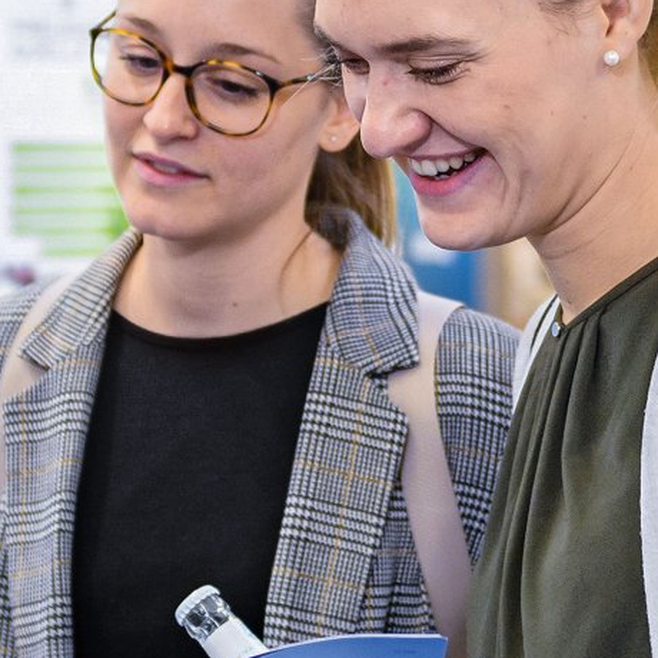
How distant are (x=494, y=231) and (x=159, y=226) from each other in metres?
0.61

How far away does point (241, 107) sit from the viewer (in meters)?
1.75

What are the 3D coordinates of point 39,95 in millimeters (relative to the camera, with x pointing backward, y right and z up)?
(-6262, -1234, 997)

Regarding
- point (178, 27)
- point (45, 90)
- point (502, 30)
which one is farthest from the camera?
point (45, 90)

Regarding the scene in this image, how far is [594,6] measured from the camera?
48.0 inches

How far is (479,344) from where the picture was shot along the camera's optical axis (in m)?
1.80

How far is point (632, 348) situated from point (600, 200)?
0.44 ft

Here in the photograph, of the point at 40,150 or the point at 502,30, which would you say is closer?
the point at 502,30

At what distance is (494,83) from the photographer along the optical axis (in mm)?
1177

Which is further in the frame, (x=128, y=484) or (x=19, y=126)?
(x=19, y=126)

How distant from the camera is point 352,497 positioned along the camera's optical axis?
1.72 metres

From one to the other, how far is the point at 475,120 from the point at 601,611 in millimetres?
408

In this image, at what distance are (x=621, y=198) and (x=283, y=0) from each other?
65 cm

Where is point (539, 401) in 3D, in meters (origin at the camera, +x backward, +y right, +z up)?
(-1.38, 0.20, -0.07)

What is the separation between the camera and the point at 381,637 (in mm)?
1052

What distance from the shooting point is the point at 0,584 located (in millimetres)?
1802

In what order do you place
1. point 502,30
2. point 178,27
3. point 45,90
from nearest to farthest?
point 502,30
point 178,27
point 45,90

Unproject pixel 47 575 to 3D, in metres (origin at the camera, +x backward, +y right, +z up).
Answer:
(-1.74, -0.33, -0.29)

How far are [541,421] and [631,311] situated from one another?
163 mm

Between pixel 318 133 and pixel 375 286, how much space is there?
21cm

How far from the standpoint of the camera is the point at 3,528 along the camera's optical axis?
1.80 meters

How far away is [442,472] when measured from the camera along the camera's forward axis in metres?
1.74
